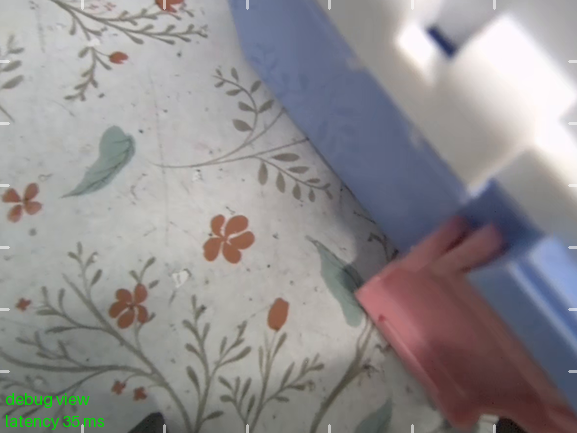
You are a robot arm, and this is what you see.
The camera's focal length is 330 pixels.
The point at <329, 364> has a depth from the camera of 102mm.
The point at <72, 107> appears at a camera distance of 131mm.
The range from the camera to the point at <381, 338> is 103mm.
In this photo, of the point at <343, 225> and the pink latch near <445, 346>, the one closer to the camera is the pink latch near <445, 346>.
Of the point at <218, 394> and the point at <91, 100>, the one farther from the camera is the point at <91, 100>.
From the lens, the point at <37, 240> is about 118mm away.
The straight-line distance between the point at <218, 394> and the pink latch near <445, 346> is 69mm.
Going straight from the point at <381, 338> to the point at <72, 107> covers 131mm.
